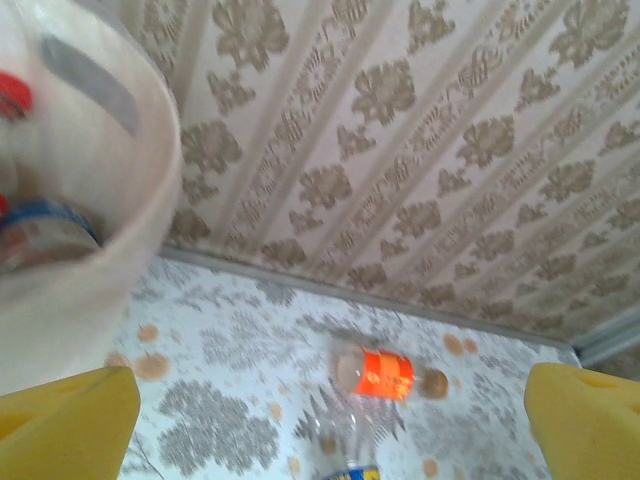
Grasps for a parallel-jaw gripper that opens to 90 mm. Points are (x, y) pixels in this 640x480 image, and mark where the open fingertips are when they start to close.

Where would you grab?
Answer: [[423, 368], [431, 408]]

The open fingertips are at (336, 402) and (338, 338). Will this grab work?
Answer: No

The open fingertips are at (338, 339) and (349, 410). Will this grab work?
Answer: No

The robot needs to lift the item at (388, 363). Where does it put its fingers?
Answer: [[364, 343], [375, 412]]

